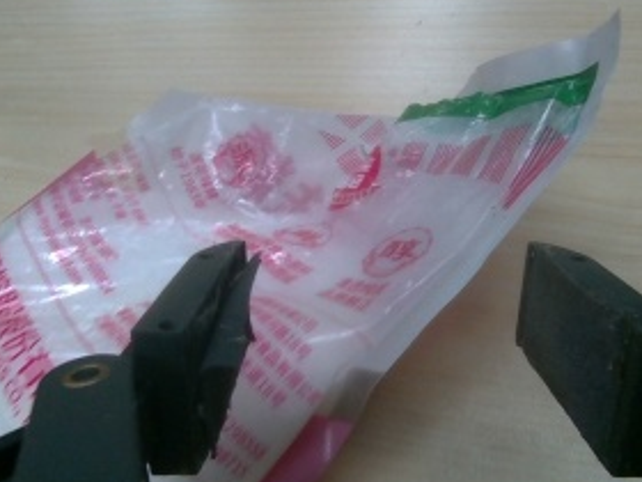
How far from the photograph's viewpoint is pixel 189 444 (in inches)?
2.68

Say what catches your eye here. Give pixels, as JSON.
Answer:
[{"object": "bag", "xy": [312, 219]}]

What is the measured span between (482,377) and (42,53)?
12.46 inches

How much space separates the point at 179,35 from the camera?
30.2 centimetres

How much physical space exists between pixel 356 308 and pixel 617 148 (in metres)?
0.14

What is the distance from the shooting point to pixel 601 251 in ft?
0.55

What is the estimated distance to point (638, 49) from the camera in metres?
0.23

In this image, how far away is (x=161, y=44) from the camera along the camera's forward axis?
0.30 m

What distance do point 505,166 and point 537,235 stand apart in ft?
0.15

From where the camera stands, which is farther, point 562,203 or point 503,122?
point 562,203

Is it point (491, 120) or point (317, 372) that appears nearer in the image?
point (317, 372)

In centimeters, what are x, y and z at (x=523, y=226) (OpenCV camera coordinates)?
(7.4, -0.5, 17.8)

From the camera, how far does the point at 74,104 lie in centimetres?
27.1

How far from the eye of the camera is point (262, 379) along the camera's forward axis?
0.13 metres

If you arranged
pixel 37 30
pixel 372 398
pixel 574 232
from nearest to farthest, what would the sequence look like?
pixel 372 398, pixel 574 232, pixel 37 30

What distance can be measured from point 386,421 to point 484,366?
34 millimetres

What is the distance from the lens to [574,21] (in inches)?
9.90

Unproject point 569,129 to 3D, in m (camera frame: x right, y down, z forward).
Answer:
(0.069, -0.031, 0.136)
